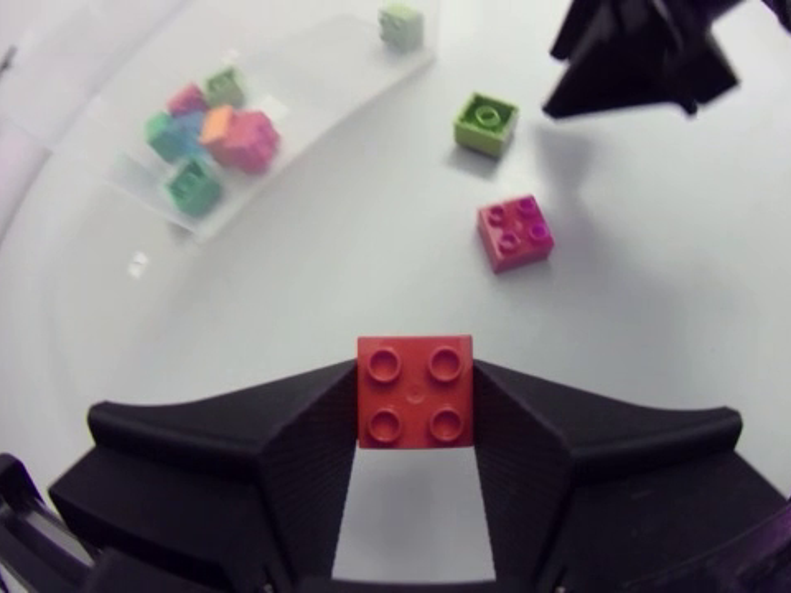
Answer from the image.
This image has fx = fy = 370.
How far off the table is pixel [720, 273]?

0.000 m.

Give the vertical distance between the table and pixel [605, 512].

0.142 m.

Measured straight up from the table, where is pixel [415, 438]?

0.084 m.

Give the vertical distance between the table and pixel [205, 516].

0.148 m.

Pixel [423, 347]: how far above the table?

0.086 m.

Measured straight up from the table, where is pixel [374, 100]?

0.000 m.

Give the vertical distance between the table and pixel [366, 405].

0.086 m.

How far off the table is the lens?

0.188 m.

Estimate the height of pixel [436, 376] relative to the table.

0.087 m.

